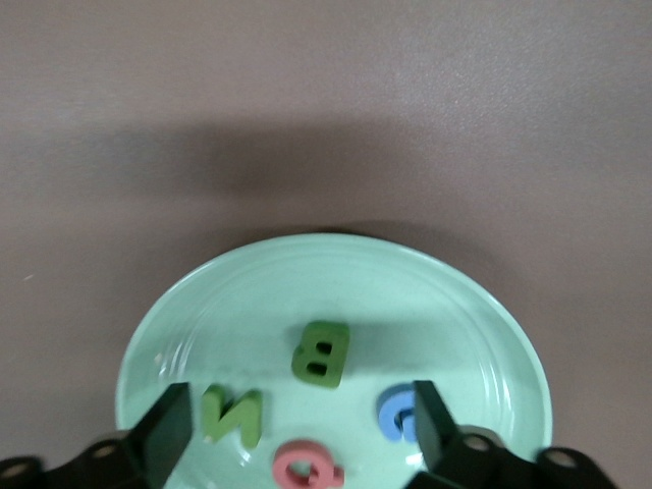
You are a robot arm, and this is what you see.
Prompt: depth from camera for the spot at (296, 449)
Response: The spot at (296, 449) sits about 20.4 cm away.

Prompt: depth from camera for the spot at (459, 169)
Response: The spot at (459, 169) sits about 16.8 cm away.

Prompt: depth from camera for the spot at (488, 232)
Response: The spot at (488, 232) sits about 17.4 cm away.

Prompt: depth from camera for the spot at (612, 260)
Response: The spot at (612, 260) sits about 17.4 cm away.

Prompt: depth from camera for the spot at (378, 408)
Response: The spot at (378, 408) sits about 19.6 cm away.

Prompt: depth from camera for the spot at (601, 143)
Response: The spot at (601, 143) sits about 16.1 cm away.

